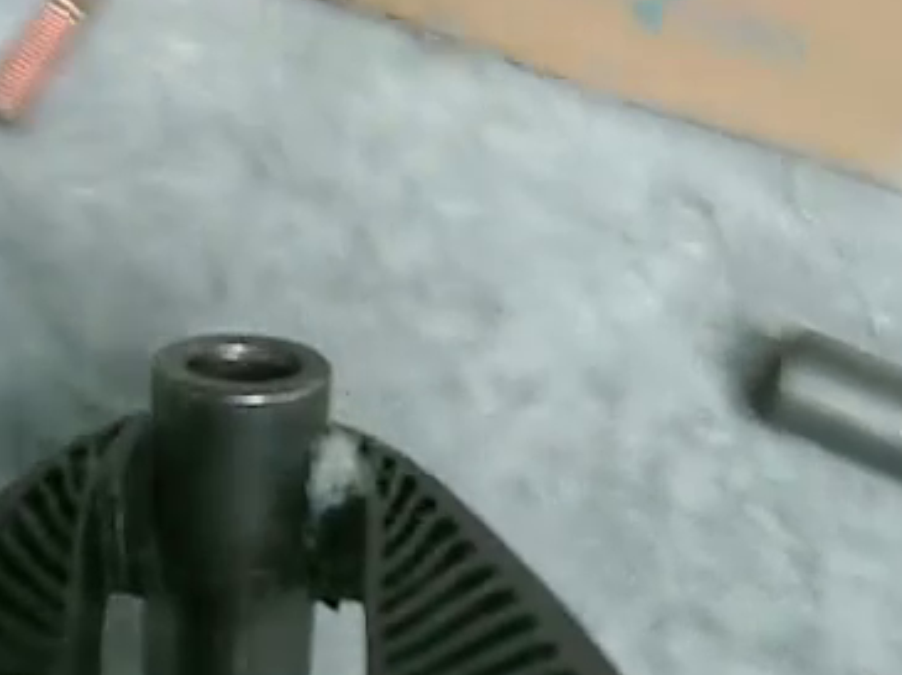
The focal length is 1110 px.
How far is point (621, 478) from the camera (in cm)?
19.0
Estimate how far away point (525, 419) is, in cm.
19.6
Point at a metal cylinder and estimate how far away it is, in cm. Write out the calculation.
Position in the image: (243, 404)
Edges: (152, 521), (307, 526)
Size in pixels = √((307 − 152)² + (526 − 521)²) = 155 px
Actual size ≈ 1.6 cm
Distance = focal length × actual size ÷ size in pixels = 1110 × 1.6 ÷ 155 = 11.5 cm
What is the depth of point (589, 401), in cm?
19.8
